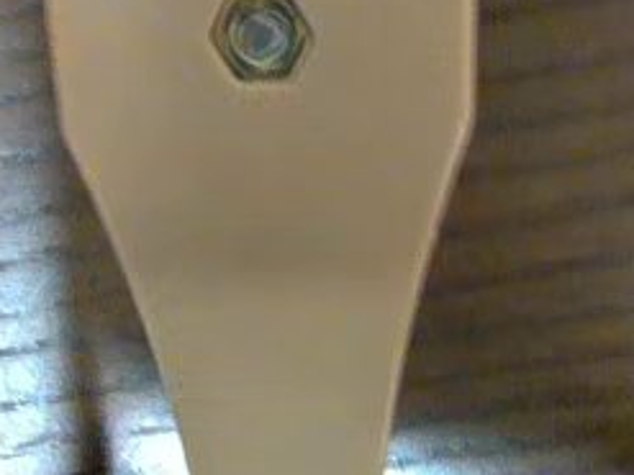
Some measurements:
Q: What's the depth to pixel <355, 88>?
A: 2.5in.
Q: How far does the camera sit from pixel <406, 391>?
A: 3.7in.
Q: What distance is there between pixel <409, 145> and pixel <450, 83>?
A: 0.2in.
Q: In this image, which is closer: pixel <514, 412> or pixel <445, 21>?
A: Pixel <445, 21>.
Q: checking depth order, pixel <409, 145> or pixel <47, 378> nearer the camera?
A: Pixel <409, 145>.
Q: How far from the camera would you say pixel <450, 83> is?
A: 2.5in.
Q: How distant is pixel <514, 412> from pixel <445, 21>?
A: 1.9in.
